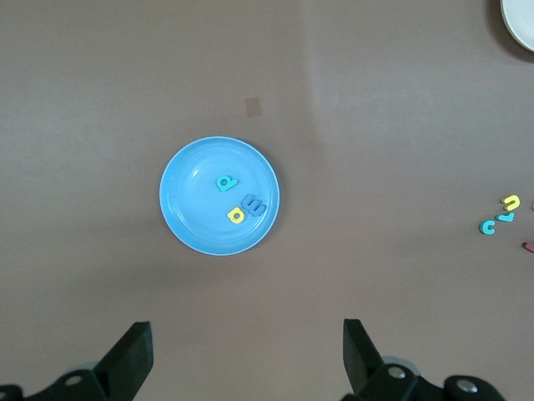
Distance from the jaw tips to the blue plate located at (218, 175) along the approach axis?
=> About 0.394 metres, forward only.
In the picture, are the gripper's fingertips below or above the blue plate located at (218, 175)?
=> The gripper's fingertips appear below the blue plate located at (218, 175) in the picture.
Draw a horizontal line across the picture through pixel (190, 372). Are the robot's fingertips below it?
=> No.
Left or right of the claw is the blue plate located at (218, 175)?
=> From what I can see, left.
